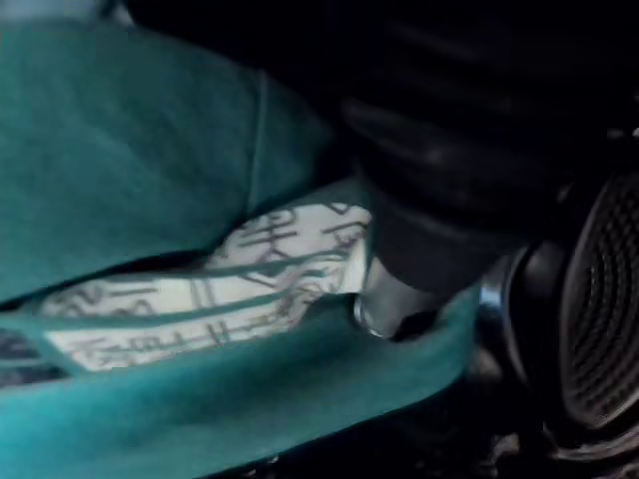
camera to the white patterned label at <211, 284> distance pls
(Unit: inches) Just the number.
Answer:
3
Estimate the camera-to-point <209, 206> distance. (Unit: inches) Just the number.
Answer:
3
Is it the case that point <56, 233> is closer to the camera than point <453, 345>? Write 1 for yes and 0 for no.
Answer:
1
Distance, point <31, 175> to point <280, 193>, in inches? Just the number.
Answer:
2
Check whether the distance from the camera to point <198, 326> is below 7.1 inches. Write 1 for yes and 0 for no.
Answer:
1
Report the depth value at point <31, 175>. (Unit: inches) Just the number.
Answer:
2
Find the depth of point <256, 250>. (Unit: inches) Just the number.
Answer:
3
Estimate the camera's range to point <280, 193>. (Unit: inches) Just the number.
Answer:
3
